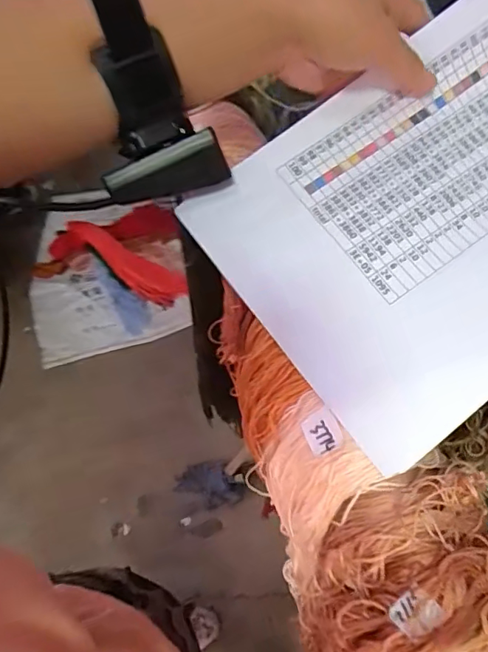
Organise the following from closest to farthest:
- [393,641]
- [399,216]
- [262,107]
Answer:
[393,641]
[399,216]
[262,107]

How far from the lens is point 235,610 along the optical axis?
1.114 m

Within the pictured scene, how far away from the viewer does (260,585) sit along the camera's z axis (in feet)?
3.689

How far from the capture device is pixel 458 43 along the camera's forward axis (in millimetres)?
322

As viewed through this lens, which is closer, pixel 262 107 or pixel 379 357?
pixel 379 357

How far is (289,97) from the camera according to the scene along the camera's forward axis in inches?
18.52

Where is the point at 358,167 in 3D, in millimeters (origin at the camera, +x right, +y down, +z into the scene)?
(75, -98, 324)

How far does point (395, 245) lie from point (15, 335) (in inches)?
58.30

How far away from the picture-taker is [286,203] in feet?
1.063

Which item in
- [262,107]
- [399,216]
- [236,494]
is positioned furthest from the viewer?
[236,494]

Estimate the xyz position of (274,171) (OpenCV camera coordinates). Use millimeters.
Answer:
(23, -94, 330)

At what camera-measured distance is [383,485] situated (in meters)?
0.252

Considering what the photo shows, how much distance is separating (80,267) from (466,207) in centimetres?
152.0

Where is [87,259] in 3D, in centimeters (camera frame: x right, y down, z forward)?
(-45.8, -19.0, 167.9)

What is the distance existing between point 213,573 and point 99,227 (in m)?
1.103

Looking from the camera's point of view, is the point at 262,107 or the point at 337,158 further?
the point at 262,107

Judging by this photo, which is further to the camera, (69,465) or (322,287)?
(69,465)

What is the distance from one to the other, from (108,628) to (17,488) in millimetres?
999

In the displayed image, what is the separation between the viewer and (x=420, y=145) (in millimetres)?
321

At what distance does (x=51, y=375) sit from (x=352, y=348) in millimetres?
1383

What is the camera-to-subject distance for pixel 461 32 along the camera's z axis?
31.9 centimetres

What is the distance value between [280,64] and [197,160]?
0.071m

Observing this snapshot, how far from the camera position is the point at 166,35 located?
28.7 centimetres
